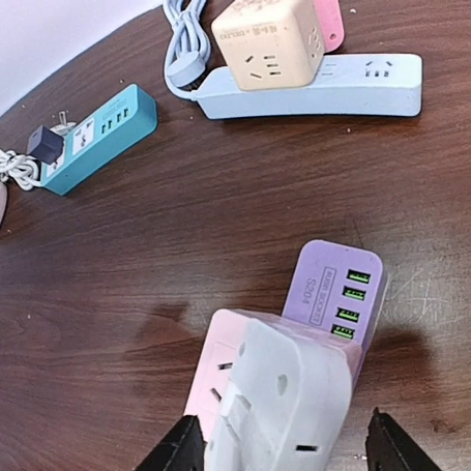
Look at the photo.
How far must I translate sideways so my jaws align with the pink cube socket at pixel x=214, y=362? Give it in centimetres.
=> Left by 2.9 centimetres.
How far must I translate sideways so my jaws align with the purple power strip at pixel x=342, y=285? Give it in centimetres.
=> Right by 3.2 centimetres.
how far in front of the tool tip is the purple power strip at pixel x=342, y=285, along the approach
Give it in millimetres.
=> 103 millimetres.
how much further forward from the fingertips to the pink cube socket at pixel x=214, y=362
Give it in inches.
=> 1.8 inches.
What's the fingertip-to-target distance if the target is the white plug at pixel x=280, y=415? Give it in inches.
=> 0.3 inches.
